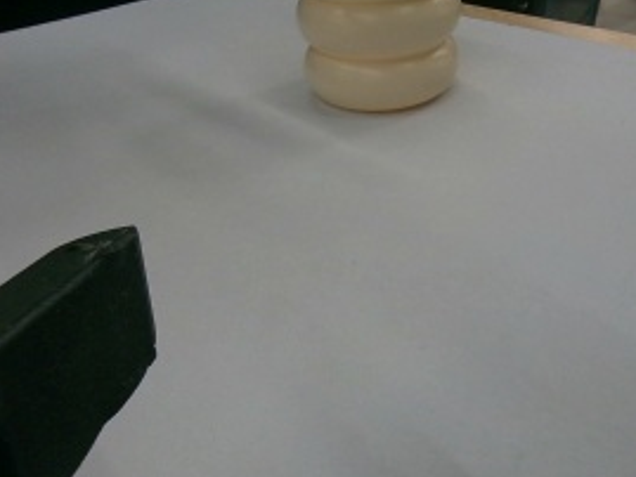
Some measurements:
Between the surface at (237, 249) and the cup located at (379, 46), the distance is 15.0 cm.
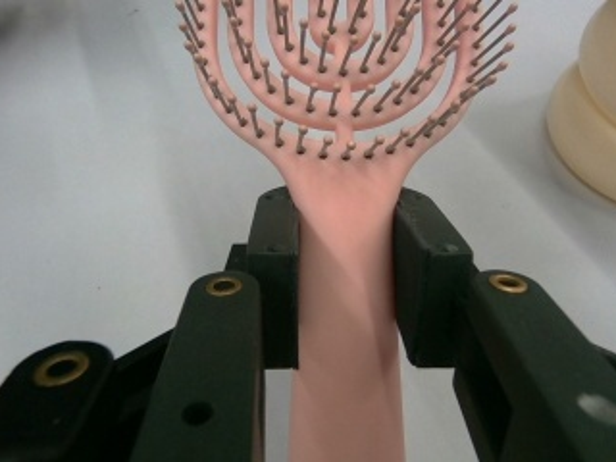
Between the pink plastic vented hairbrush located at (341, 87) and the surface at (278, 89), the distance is 1.5 cm.
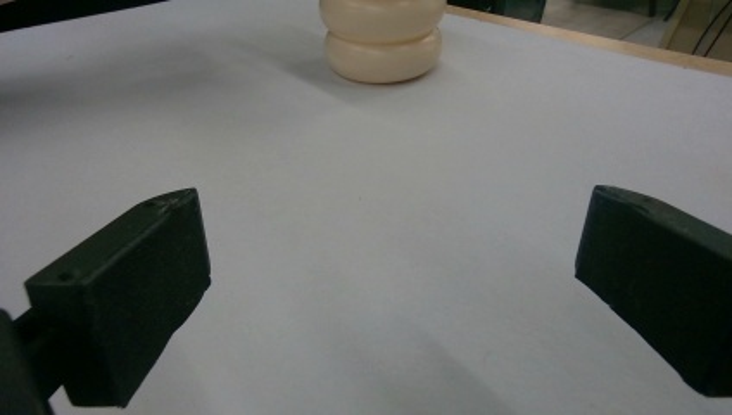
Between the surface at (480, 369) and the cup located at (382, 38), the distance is 24.1 cm.
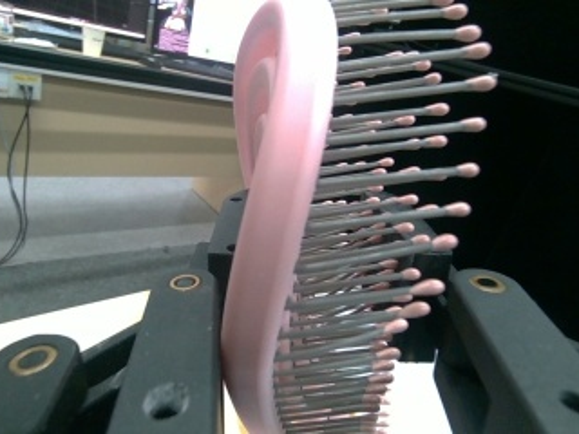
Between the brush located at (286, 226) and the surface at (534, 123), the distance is 119.8 cm.
